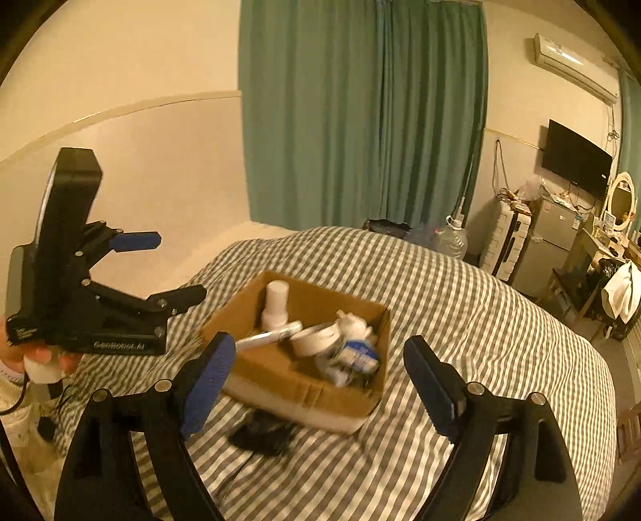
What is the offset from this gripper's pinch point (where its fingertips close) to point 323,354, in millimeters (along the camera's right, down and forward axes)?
(4, 86, 208)

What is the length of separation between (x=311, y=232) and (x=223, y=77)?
2.207ft

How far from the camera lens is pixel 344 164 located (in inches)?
63.72

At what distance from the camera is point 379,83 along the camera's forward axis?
1.675 m

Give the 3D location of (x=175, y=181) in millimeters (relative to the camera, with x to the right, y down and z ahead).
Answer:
(-456, -274, 649)

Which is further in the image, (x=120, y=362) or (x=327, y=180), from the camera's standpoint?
(x=327, y=180)

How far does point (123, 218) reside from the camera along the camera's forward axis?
1.732 ft

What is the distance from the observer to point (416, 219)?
7.246 feet

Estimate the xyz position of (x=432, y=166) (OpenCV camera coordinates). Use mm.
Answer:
(1007, -903, 1906)

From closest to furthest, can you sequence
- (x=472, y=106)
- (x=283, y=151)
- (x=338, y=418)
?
(x=338, y=418)
(x=283, y=151)
(x=472, y=106)

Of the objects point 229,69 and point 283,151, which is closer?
point 229,69

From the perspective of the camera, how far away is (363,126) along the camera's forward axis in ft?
5.573

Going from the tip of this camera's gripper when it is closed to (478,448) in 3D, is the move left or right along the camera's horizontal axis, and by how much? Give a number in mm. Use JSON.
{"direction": "right", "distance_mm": 43}

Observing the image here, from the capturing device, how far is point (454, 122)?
5.310 feet

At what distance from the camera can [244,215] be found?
0.978 m

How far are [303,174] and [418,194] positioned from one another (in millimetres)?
1292

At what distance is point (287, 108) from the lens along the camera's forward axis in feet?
3.335

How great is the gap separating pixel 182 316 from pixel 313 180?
114.1 cm

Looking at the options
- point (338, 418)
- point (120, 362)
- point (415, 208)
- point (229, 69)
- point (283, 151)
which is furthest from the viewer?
point (415, 208)

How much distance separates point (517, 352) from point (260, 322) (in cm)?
51.0

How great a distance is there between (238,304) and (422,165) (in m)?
2.139

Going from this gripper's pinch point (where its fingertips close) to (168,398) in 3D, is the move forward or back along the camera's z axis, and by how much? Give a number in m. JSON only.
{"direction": "back", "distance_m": 0.066}

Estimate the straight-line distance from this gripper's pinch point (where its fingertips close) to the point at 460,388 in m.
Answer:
0.077

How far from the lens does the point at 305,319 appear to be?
411 millimetres

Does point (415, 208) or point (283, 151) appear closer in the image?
point (283, 151)

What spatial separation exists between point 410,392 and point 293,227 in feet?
3.921

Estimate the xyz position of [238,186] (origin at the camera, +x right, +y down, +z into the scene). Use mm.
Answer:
(-319, -321, 904)
